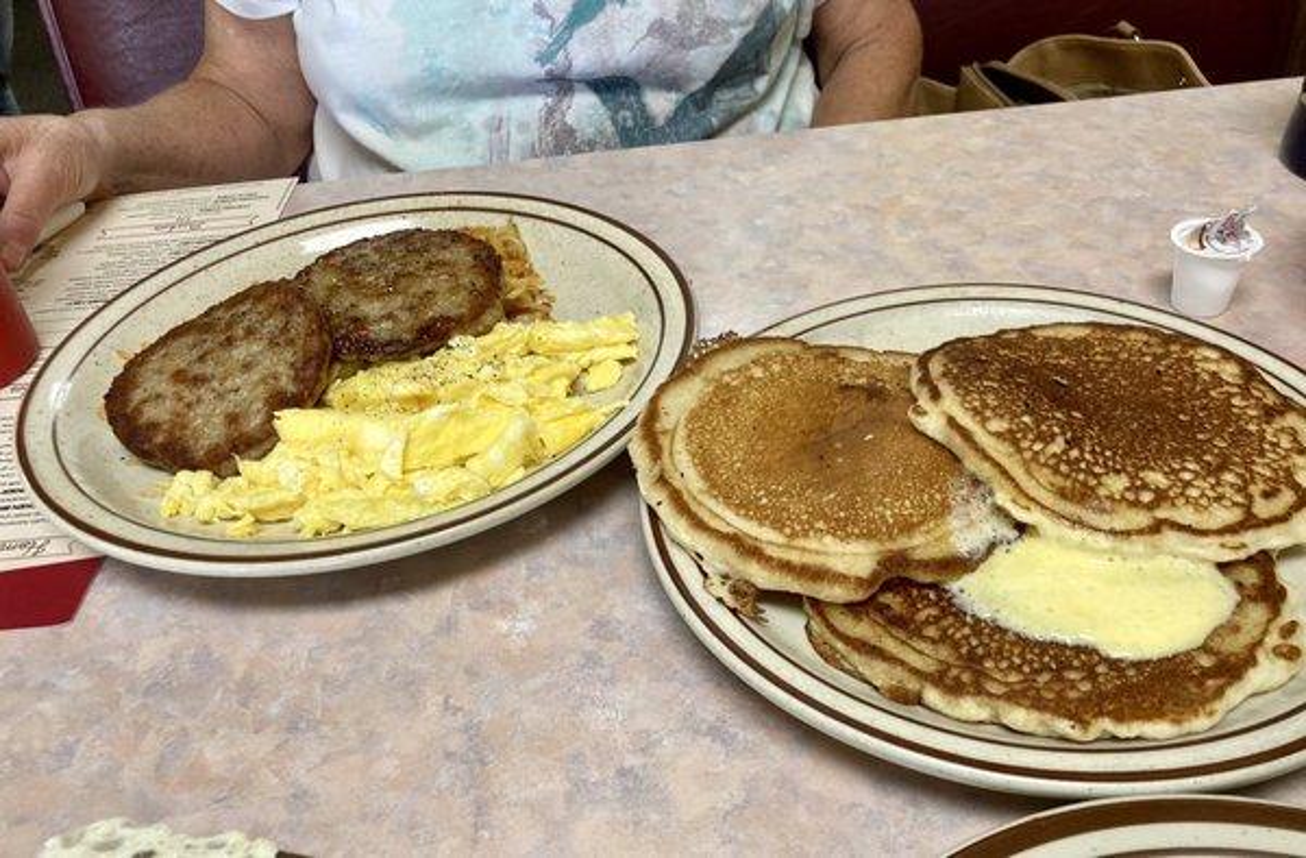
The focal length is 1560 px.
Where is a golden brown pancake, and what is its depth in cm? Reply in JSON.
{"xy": [1056, 671], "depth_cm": 49.3}
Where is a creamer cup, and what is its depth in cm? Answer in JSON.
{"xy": [1204, 271], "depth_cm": 66.9}
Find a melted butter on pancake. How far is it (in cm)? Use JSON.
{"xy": [1098, 597], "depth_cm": 50.9}
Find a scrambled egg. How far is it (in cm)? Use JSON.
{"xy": [421, 432], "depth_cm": 61.1}
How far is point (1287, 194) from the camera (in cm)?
76.3
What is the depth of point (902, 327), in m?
0.650
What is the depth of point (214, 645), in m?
0.574
